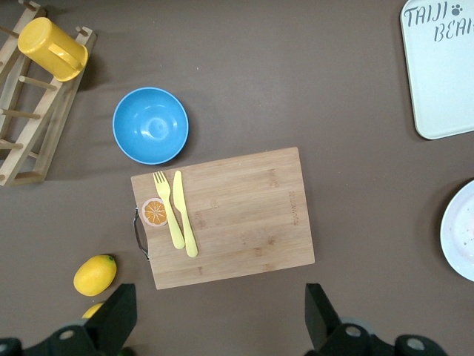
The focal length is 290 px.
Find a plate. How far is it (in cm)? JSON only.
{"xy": [458, 219], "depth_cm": 56.8}
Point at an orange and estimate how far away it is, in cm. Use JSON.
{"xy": [153, 213], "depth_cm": 56.2}
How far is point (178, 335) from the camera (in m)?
0.610
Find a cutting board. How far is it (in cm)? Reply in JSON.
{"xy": [246, 200], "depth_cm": 56.2}
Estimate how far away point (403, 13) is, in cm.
53.1
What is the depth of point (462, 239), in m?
0.575
